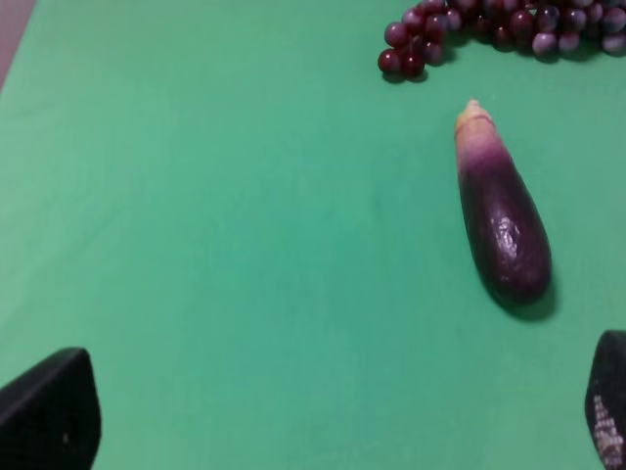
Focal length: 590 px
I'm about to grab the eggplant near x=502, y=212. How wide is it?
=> 4.0 cm
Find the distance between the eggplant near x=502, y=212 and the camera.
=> 35.5 cm
